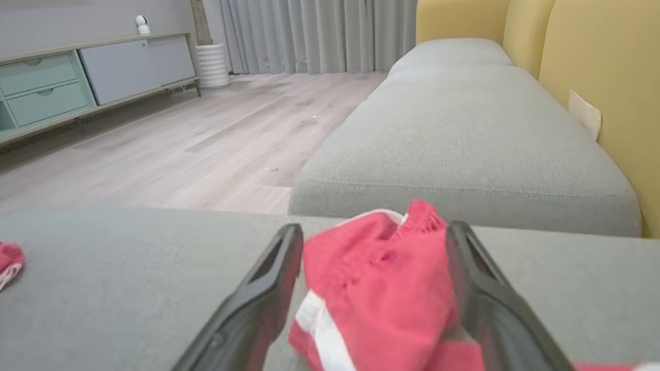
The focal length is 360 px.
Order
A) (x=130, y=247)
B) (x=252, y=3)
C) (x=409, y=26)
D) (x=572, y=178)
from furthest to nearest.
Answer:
(x=252, y=3) > (x=409, y=26) > (x=572, y=178) > (x=130, y=247)

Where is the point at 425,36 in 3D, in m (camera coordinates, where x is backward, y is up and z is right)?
(-2.601, 1.094, 0.699)

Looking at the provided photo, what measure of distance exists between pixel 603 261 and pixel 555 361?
0.987 feet

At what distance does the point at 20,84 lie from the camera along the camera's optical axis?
1861mm

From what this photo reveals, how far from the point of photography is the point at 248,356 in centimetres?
7.0

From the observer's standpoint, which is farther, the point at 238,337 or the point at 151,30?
the point at 151,30

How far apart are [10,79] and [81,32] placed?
883 millimetres

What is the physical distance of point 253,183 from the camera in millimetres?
1424

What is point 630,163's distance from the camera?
0.542 m

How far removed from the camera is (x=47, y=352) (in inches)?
10.16

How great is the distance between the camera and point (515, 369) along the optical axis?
0.200 ft

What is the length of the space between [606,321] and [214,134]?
207.1cm

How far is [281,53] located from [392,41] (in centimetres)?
116.5

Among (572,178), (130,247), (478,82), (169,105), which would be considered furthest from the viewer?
(169,105)

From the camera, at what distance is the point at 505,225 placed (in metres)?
0.497

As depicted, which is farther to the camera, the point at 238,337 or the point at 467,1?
the point at 467,1

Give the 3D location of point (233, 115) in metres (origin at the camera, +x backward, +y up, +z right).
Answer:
(-2.417, 0.450, -0.620)

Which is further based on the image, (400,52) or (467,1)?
(400,52)

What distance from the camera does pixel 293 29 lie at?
370.8 cm

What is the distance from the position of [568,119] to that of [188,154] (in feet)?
5.318

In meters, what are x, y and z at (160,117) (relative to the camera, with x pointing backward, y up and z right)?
(-2.520, 0.448, -1.121)

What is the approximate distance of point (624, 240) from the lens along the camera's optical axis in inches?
12.64

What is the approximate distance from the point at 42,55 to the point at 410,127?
212.0 centimetres
